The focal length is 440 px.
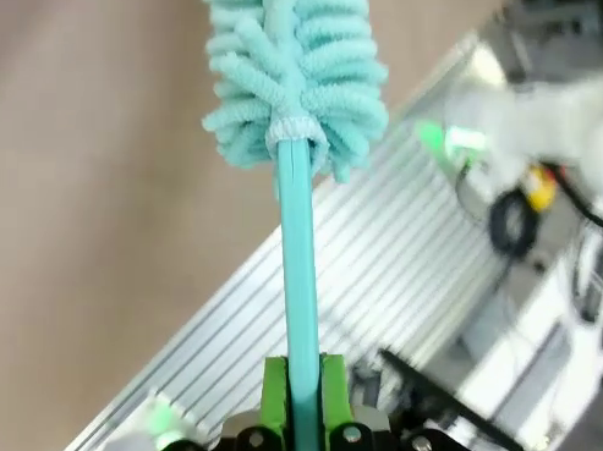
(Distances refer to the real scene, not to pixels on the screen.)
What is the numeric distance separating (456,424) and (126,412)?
60.4cm

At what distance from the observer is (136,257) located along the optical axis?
435 millimetres

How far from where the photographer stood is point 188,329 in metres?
0.628

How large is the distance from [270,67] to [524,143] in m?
0.613

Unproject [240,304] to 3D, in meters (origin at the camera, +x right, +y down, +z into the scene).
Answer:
(-0.092, 0.120, 0.658)

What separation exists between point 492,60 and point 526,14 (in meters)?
1.310

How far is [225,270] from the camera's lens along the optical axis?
1.575ft

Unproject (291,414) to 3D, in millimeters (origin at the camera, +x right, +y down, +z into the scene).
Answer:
(-3, 59, 130)

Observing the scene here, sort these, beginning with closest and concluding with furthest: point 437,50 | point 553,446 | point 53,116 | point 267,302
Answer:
1. point 53,116
2. point 437,50
3. point 267,302
4. point 553,446

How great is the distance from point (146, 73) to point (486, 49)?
2.143ft

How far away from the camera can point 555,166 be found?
638 millimetres

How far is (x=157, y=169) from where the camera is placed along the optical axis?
42.8cm

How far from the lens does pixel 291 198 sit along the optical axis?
0.137m

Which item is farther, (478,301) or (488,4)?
(478,301)

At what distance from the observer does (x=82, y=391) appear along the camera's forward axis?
431 mm

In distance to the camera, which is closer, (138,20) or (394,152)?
(138,20)

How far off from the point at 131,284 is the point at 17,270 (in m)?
0.123

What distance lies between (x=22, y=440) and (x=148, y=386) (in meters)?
0.227

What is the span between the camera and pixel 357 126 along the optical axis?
0.480ft

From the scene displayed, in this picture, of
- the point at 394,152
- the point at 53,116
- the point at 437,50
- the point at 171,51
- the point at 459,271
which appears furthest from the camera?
the point at 459,271

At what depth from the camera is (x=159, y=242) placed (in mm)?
443

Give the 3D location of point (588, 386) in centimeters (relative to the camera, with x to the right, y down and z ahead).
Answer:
(83.8, 44.6, 103.1)

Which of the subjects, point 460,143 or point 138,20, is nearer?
point 138,20
